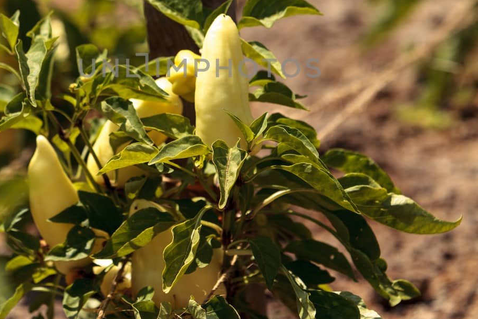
please estimate depth for the pointed green leaf seen at [404, 215]
A rough figure will do. Write numbers in words.
Answer: Eight hundred twenty-six millimetres.
What's the distance to the yellow pepper seen at [51, 198] from the camera position? A rough figure will do. Write numbers in words.
Answer: Eight hundred fifty-eight millimetres.
How far is the spot at [53, 217] from me, looking through this camera? A rough figure will do. Write numbers in words.
Answer: Eight hundred forty-nine millimetres.
Which one is more in the foreground, the spot at [373, 206] or the spot at [2, 2]?
Answer: The spot at [373, 206].
please estimate depth for the spot at [168, 31]
A rough figure will do. Write numbers in words.
Answer: Nine hundred sixty millimetres.
